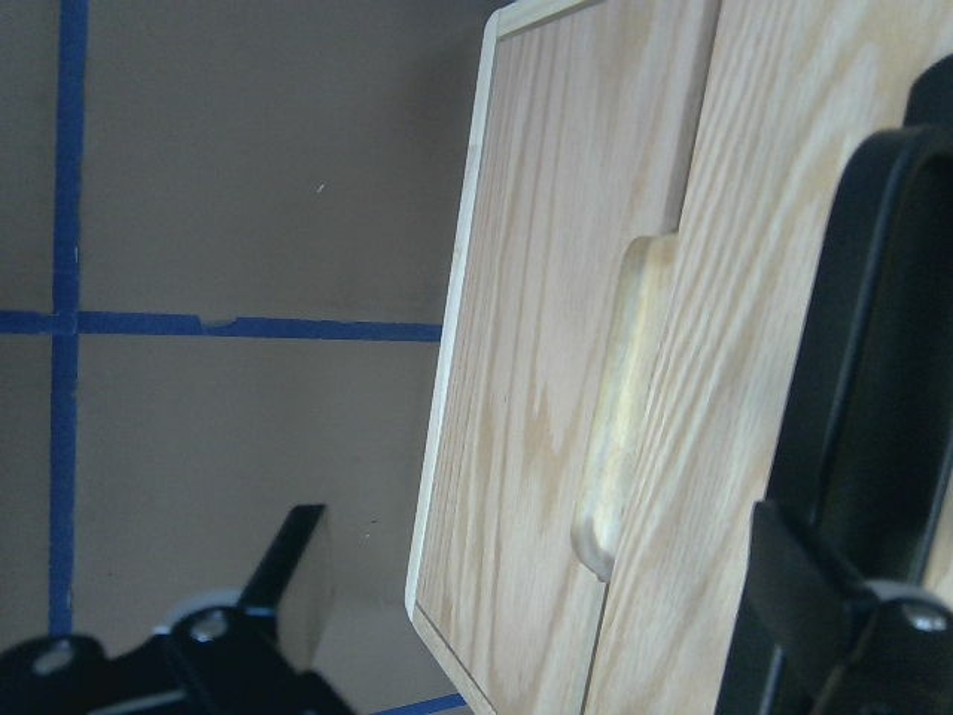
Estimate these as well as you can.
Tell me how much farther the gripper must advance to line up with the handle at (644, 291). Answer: 4 in
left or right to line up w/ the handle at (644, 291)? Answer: right
